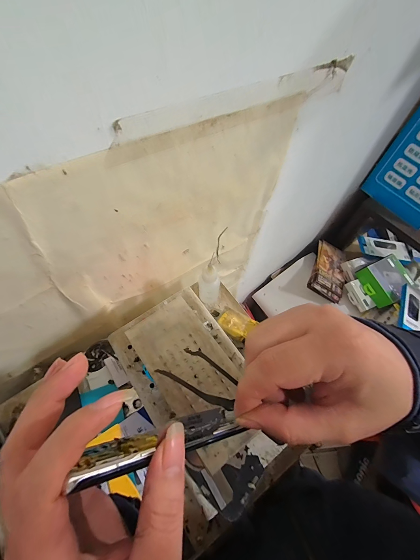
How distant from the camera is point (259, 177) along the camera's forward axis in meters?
0.437

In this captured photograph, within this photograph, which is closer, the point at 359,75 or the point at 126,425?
the point at 126,425

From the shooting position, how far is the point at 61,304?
377 mm

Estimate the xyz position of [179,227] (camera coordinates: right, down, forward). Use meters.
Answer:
(-0.050, -0.086, 0.411)

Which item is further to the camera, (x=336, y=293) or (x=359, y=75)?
(x=336, y=293)

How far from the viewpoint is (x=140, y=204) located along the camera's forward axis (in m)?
0.330

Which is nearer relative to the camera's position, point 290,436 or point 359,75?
point 290,436

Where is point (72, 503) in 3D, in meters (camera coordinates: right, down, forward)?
(-0.083, 0.135, 0.151)

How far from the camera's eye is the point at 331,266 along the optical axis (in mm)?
902

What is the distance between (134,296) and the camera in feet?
1.579

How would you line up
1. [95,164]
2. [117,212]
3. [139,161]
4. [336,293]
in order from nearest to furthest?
1. [95,164]
2. [139,161]
3. [117,212]
4. [336,293]

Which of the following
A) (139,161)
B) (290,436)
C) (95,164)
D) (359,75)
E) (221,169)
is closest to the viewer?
(290,436)

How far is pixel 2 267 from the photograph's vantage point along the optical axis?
0.281 meters

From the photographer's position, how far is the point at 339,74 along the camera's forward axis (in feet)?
1.237

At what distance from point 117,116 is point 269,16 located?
18.7 centimetres

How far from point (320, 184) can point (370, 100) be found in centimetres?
23.5

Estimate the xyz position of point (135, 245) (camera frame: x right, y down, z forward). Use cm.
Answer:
(-11.4, -5.3, 38.4)

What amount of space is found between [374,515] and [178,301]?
324 mm

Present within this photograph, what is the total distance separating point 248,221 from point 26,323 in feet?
1.418

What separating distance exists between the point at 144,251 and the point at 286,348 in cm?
31.3

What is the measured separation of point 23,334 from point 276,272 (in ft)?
2.653

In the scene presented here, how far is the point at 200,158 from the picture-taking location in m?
0.331

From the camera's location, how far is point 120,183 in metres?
0.288
